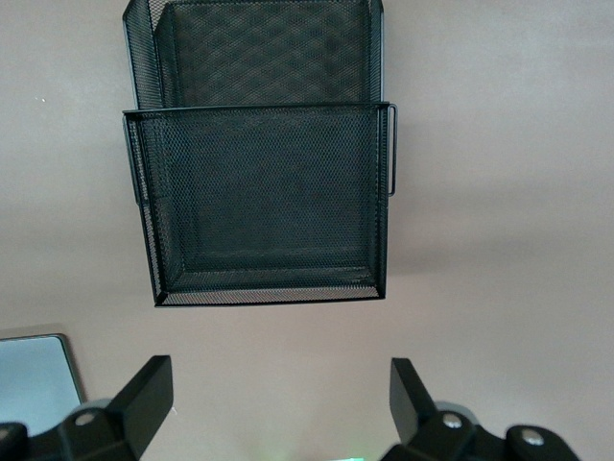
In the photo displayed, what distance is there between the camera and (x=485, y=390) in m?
0.61

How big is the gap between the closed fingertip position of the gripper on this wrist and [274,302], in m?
0.23

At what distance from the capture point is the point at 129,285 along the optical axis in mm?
550

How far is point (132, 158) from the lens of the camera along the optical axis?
1.179 feet

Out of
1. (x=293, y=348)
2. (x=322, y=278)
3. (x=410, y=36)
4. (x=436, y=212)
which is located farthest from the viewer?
(x=293, y=348)

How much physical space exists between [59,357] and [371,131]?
1.894 ft

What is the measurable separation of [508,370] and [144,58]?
0.68 meters

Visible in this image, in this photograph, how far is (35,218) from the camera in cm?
52.0

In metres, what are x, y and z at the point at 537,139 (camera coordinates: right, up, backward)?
(0.311, 0.126, -0.501)

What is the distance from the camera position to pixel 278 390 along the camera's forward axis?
604mm

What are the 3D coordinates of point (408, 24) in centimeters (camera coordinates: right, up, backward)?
(12.4, 26.0, -46.1)

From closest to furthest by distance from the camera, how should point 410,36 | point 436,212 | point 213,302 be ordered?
point 213,302
point 410,36
point 436,212

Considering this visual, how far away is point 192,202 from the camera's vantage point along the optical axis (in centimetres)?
49.4

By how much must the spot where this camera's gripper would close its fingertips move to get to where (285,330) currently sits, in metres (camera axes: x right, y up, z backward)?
(-0.026, -0.093, -0.410)

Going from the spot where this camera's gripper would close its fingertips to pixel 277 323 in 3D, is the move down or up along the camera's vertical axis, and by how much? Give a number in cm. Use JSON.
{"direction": "down", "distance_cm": 8.0}

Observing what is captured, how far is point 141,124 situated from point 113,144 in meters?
0.17

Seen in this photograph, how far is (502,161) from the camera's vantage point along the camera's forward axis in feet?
1.67

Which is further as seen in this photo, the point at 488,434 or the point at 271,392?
the point at 271,392

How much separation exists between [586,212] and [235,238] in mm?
505

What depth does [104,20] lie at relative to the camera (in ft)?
1.49

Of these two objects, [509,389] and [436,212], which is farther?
[509,389]

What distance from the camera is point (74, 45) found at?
461 mm

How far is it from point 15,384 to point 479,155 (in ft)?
2.58

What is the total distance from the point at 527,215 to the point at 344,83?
320 millimetres

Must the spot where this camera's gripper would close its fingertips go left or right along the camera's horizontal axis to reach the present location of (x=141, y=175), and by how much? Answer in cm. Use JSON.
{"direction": "left", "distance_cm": 15.9}

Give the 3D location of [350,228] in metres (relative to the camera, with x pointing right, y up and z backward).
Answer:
(0.055, 0.005, -0.498)

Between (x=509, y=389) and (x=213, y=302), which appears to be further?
(x=509, y=389)
